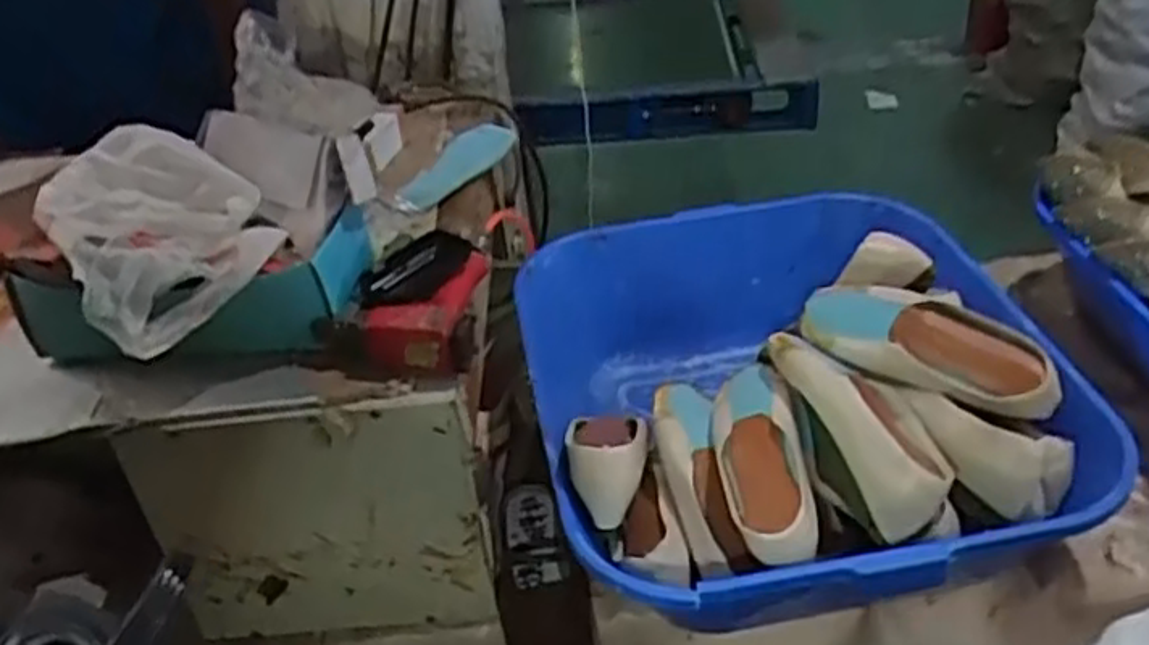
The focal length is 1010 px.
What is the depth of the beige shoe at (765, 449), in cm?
92.2
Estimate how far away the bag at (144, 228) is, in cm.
88.8
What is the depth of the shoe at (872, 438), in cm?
91.2
